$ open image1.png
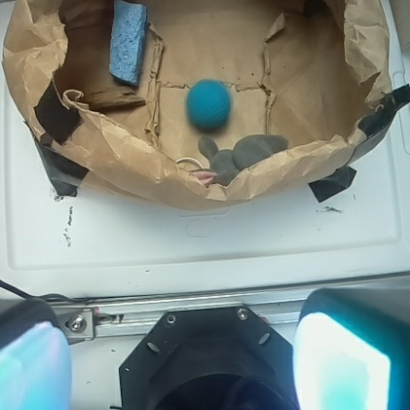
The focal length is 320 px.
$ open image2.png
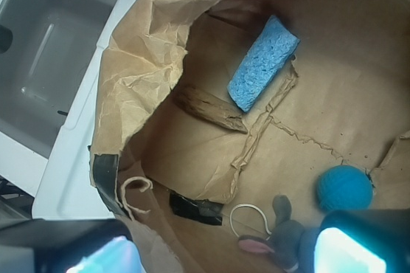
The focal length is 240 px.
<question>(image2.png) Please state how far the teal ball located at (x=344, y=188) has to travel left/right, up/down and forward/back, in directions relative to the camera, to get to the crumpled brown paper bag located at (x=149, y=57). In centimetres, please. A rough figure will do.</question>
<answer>Left 13 cm, up 7 cm, back 7 cm.</answer>
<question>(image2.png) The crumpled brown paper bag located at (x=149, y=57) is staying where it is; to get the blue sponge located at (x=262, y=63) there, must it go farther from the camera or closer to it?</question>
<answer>Closer.</answer>
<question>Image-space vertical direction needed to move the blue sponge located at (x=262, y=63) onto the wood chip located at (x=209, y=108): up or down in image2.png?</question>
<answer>Down.</answer>
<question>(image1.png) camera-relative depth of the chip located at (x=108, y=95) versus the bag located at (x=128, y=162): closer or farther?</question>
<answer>Farther.</answer>
